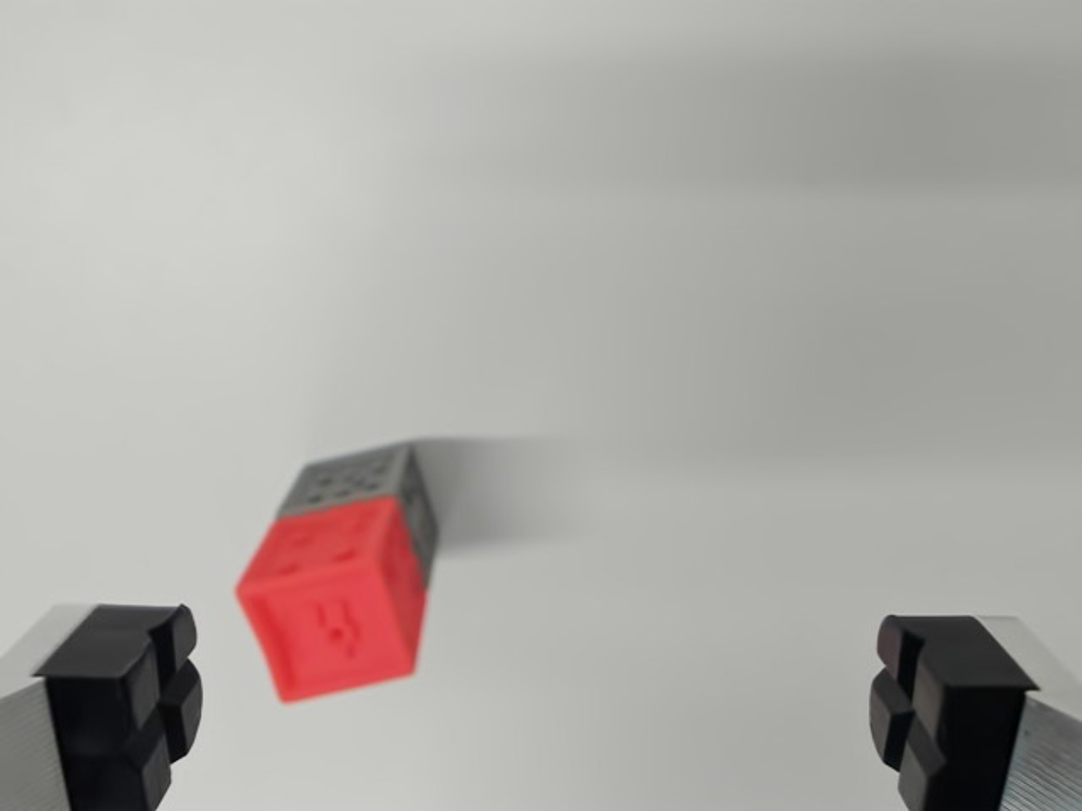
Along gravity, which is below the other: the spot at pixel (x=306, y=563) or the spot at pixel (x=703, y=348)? spot at pixel (x=703, y=348)
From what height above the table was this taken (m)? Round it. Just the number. 0.39
